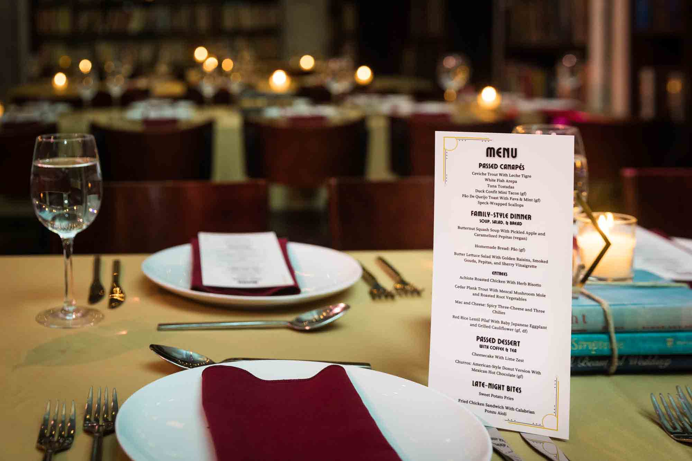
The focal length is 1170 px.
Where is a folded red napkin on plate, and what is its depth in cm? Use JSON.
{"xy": [289, 417], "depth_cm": 91.9}
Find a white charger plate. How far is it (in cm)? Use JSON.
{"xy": [301, 258], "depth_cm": 142.1}
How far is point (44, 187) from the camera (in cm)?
116.1
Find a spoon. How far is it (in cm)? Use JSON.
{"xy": [202, 360], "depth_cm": 106.1}
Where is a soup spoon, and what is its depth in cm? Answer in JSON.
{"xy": [295, 323], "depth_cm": 118.6}
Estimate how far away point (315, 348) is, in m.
1.134
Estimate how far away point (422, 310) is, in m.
1.250
